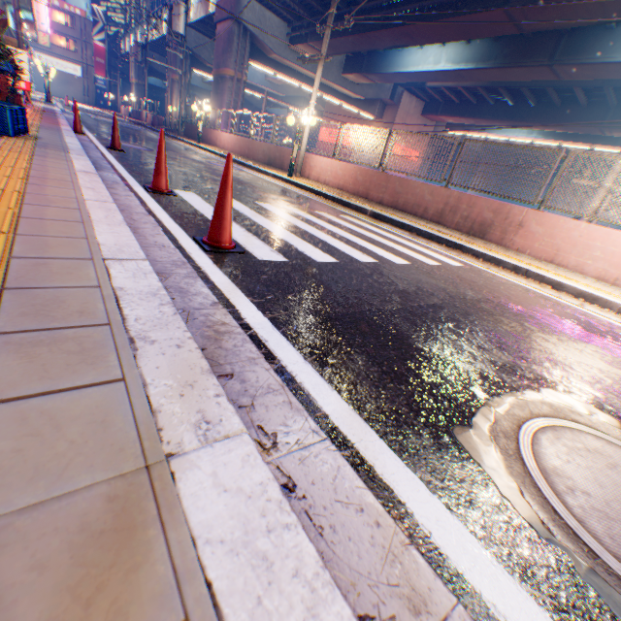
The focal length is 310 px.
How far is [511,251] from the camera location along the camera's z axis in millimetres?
7445

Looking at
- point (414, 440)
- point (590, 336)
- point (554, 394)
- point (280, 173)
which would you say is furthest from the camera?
point (280, 173)

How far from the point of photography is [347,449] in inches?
48.3

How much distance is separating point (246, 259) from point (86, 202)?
138 cm

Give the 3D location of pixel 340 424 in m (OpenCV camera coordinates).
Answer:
(0.13, 0.49, 1.34)

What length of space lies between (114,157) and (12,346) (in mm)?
7553

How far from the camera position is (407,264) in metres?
4.48

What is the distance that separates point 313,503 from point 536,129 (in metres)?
35.9

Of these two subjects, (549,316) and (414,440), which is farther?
(549,316)

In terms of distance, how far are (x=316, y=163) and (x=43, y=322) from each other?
1339 centimetres

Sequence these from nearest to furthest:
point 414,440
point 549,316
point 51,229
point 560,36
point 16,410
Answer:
point 16,410 → point 414,440 → point 51,229 → point 549,316 → point 560,36

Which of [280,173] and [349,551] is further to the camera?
[280,173]

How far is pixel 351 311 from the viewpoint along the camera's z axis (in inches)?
96.6

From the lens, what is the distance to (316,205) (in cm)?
815

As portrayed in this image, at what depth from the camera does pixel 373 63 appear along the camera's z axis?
23891 mm

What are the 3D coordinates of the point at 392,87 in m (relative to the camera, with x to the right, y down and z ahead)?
(8.03, -21.80, 30.39)

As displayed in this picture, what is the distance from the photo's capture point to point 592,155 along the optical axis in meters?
6.27

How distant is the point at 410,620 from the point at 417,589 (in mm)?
80

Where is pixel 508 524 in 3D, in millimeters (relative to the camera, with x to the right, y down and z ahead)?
(706, 762, 1105)

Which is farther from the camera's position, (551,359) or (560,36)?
(560,36)

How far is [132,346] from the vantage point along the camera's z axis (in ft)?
3.71

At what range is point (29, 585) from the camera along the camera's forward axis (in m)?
0.53

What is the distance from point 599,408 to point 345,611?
2.33m
